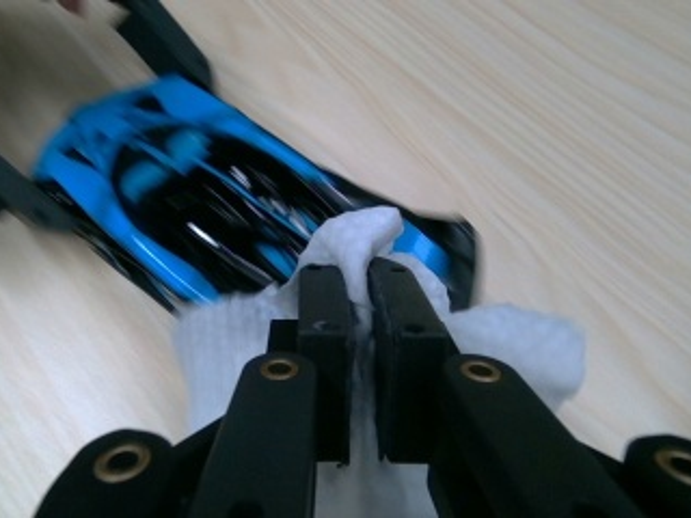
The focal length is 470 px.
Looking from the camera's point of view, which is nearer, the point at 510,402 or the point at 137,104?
the point at 510,402

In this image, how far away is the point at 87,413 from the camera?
12.7 centimetres

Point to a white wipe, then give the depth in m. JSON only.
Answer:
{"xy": [355, 244], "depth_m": 0.096}

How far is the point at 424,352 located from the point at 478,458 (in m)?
0.018

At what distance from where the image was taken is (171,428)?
0.127 m

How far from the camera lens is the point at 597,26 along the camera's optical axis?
9.73 inches

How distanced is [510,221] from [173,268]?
122mm

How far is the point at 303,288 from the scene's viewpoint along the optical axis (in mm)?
87

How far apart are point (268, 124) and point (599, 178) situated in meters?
0.134

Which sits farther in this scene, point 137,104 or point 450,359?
point 137,104

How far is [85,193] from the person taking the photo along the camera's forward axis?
13.5 cm

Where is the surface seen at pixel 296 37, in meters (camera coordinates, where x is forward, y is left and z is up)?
(0.216, 0.023, 0.103)

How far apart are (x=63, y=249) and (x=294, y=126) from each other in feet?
0.322

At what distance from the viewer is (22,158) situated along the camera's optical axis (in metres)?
0.165

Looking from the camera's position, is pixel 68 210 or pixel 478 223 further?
pixel 478 223

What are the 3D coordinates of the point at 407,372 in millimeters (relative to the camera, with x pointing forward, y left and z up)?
(73, -9, -17)

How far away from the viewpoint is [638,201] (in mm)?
193

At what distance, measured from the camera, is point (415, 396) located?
74 millimetres
